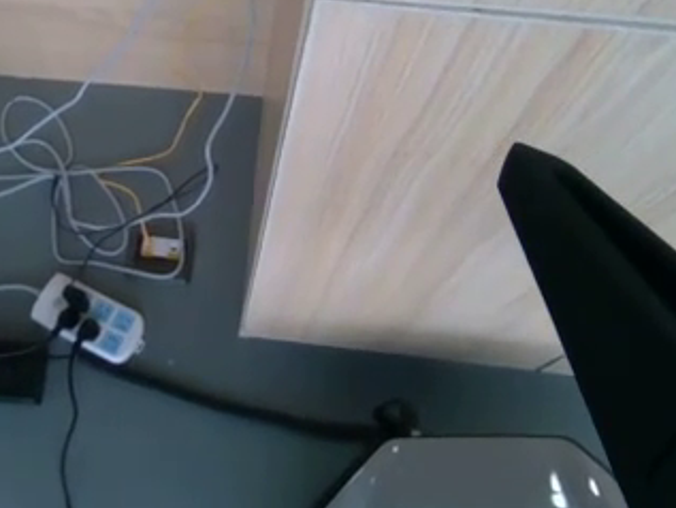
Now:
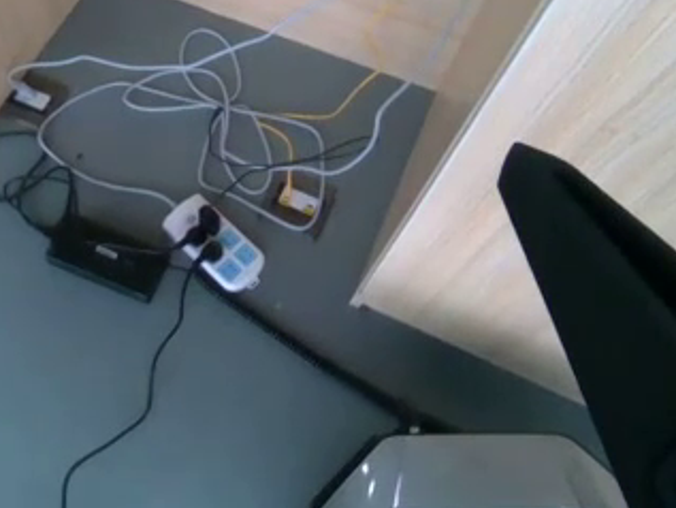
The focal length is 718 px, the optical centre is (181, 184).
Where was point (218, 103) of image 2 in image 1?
[54, 171]
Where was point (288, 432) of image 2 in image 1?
[215, 488]
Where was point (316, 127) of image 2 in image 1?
[158, 167]
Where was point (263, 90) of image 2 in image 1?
[96, 145]
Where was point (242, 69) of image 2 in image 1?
[69, 129]
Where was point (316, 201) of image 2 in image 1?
[178, 243]
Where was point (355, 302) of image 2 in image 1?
[243, 335]
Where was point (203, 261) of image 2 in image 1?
[83, 341]
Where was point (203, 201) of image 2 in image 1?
[66, 280]
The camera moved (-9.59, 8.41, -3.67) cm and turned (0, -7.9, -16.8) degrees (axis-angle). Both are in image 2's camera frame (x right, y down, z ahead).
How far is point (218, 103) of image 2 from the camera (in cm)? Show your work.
In image 1: (54, 171)
Lens distortion: small
Without the rotation = (54, 171) rotated by (0, 7.9, 16.8) degrees = (162, 150)
Shift in x = 162 - 218 = -56 px
Pixels from centre = 162 - 181 = -19 px
Depth = (focal length * move right - pixels from centre * move ahead) / shift = (718 * (-9.59) - (-19) * (-3.67)) / (-56) = (-6885.62 - 69.73) / (-56) = -6955.35 / (-56) = 124.2 cm
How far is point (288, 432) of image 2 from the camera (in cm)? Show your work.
In image 1: (215, 488)
Lens distortion: small
Without the rotation = (215, 488) rotated by (0, 7.9, 16.8) degrees = (223, 502)
Shift in y = 502 - 432 = 70 px
Pixels from centre = 502 - 184 = 318 px
Depth = (focal length * move down - pixels from centre * move ahead) / shift = (718 * 8.41 - 318 * (-3.67)) / 70 = (6038.38 - (-1167.06)) / 70 = 7205.44 / 70 = 102.9 cm
